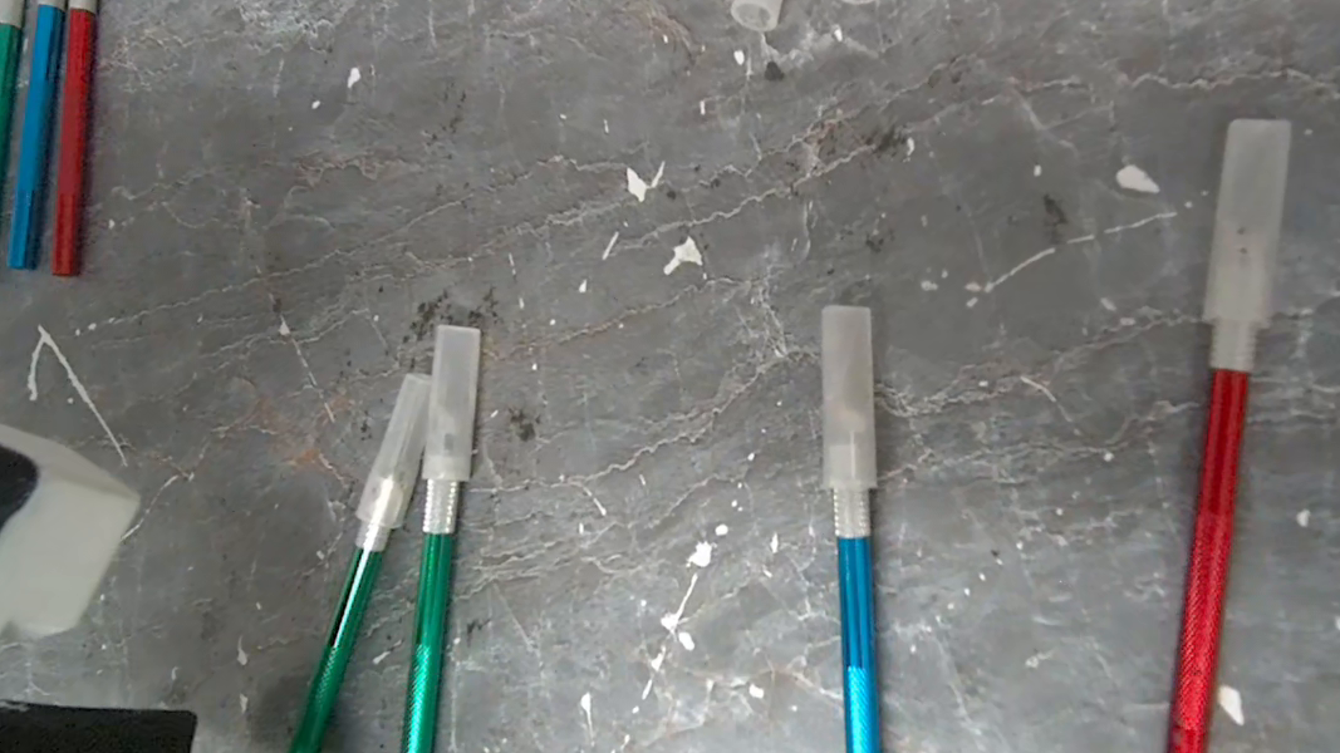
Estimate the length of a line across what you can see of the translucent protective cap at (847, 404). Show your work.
Actual size ≈ 4.0 cm
Edge pixels: (844, 306), (851, 489)
Size in the image = sqrt((851 - 844)^2 + (489 - 306)^2) = 183 px
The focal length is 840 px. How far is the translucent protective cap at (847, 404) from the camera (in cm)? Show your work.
Distance from the camera = focal length * actual size / size in the image = 840 * 4.0 / 183 = 18.4 cm
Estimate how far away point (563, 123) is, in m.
0.241
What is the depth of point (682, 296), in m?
0.223
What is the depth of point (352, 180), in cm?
26.4
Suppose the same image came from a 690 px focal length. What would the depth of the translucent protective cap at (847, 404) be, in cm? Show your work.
Distance from the camera = focal length * actual size / size in the image = 690 * 4.0 / 183 = 15.1 cm
